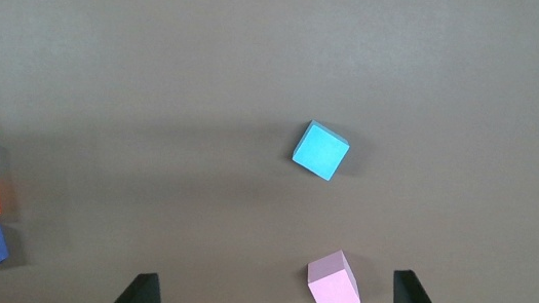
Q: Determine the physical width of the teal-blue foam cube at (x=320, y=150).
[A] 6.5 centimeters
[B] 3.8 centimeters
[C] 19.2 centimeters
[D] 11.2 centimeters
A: A
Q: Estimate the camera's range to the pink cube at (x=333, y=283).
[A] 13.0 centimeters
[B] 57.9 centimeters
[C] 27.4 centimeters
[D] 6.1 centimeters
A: B
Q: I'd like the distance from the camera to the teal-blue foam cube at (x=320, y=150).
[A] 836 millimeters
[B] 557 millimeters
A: B
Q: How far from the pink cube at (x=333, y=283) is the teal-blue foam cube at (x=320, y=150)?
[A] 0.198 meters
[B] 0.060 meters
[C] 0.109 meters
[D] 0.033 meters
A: A
